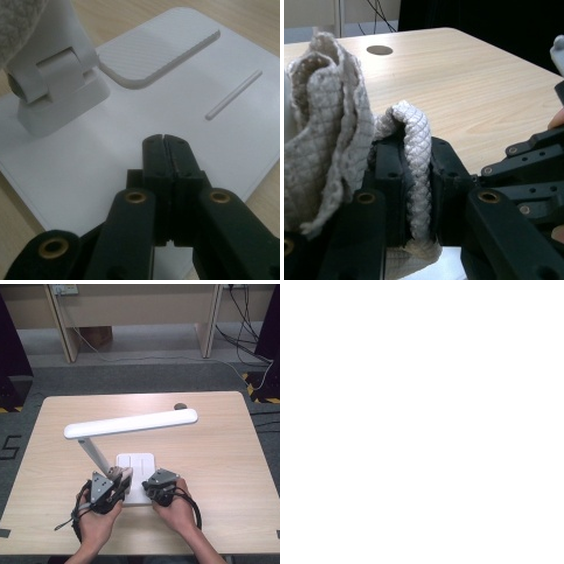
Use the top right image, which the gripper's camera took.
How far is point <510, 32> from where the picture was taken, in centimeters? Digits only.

120.4

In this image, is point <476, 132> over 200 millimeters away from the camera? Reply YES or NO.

YES

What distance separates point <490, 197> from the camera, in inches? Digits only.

2.9

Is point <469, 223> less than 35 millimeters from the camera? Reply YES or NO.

NO

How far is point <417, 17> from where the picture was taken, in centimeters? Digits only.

148.0

